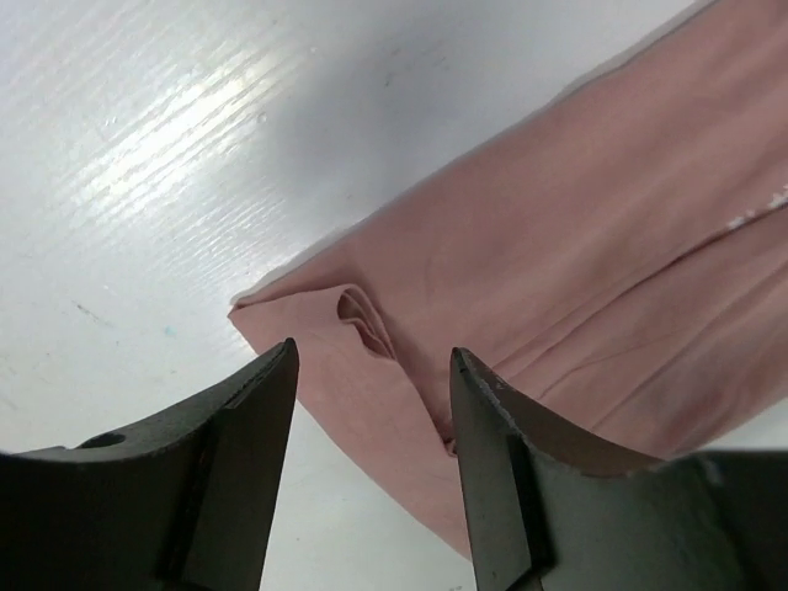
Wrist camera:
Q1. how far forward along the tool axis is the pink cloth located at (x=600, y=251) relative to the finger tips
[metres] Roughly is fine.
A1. 0.08 m in the pointing direction.

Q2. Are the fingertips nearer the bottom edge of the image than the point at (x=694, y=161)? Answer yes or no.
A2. Yes.

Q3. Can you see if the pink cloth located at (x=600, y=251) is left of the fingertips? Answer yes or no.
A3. No

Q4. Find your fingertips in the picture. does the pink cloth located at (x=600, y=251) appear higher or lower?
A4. In the picture, the pink cloth located at (x=600, y=251) appears higher than the fingertips.

